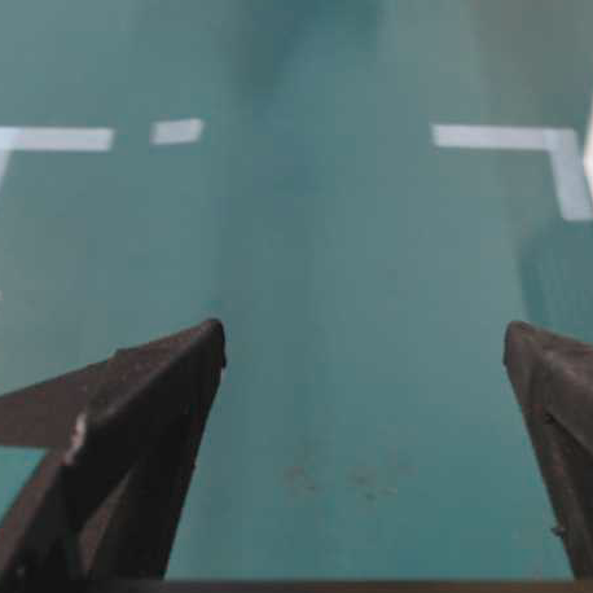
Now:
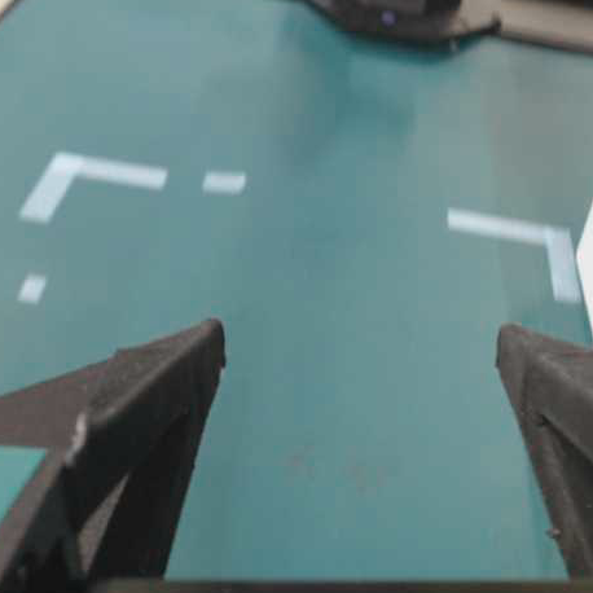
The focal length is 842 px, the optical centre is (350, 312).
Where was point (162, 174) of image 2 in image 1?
[108, 134]
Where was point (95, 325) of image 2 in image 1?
[54, 332]
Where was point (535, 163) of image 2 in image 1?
[527, 51]
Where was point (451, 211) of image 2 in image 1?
[437, 128]
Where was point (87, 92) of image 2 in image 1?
[13, 44]
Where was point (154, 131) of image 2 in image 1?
[94, 81]
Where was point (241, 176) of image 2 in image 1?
[197, 123]
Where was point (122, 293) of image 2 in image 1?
[80, 288]
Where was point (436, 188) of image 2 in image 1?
[418, 100]
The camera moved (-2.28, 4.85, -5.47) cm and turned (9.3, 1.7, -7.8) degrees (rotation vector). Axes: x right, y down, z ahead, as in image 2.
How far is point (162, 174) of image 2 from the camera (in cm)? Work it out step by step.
Match in image 1: (108, 134)
Lens distortion: small
Corrected for the turn = (108, 134) rotated by (-9.3, -1.7, 7.8) degrees = (104, 240)
Parallax in y = 240 − 174 = 66 px
Pixels from centre = 240 − 312 = -72 px
Depth = (focal length × move down − pixels from centre × move ahead) ÷ parallax = (842 × 4.85 − (-72) × (-5.47)) ÷ 66 = (4083.7 − 393.84) ÷ 66 = 3689.86 ÷ 66 = 55.9 cm
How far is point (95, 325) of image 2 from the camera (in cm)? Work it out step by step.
Match in image 1: (54, 332)
Lens distortion: small
Corrected for the turn = (54, 332) rotated by (-9.3, -1.7, 7.8) degrees = (12, 428)
Parallax in y = 428 − 325 = 103 px
Pixels from centre = 428 − 312 = 116 px
Depth = (focal length × move down − pixels from centre × move ahead) ÷ parallax = (842 × 4.85 − 116 × (-5.47)) ÷ 103 = (4083.7 − (-634.52)) ÷ 103 = 4718.22 ÷ 103 = 45.8 cm
